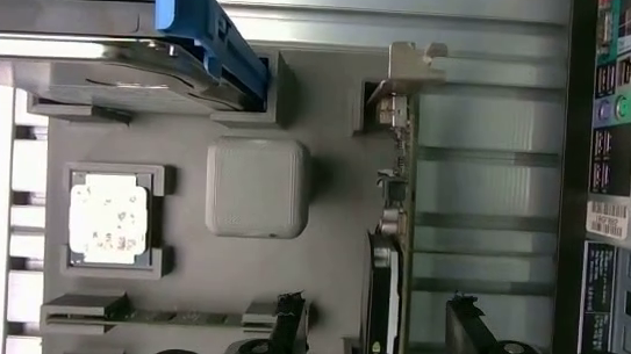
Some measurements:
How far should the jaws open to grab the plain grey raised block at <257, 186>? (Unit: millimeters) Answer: 30 mm
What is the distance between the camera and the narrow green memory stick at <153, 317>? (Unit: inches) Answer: 10.0 in
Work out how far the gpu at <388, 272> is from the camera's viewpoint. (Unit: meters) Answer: 0.196 m
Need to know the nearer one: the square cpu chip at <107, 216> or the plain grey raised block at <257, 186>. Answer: the plain grey raised block
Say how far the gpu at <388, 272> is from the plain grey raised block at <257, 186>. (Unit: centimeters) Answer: 8.8 cm
